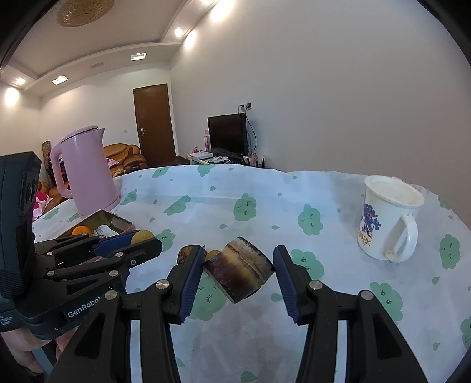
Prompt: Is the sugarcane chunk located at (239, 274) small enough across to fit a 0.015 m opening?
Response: no

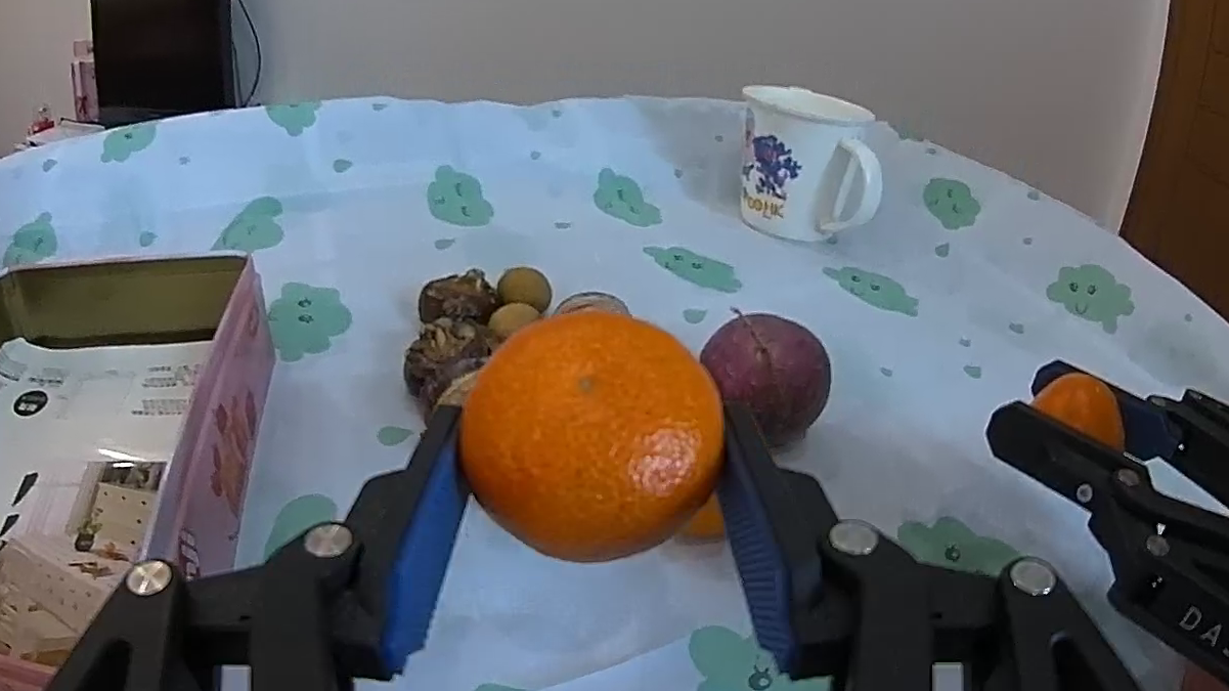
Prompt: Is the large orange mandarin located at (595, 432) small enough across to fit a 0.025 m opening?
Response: no

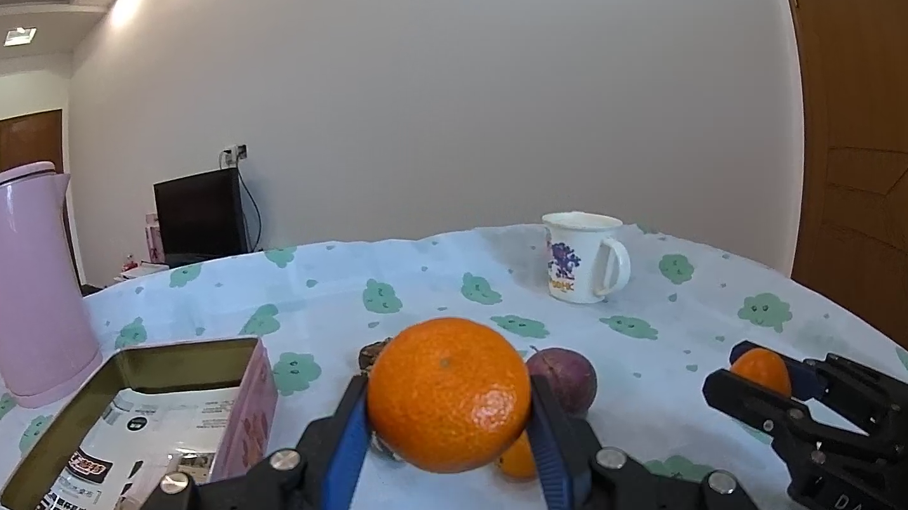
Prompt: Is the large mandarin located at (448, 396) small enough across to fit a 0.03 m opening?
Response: no

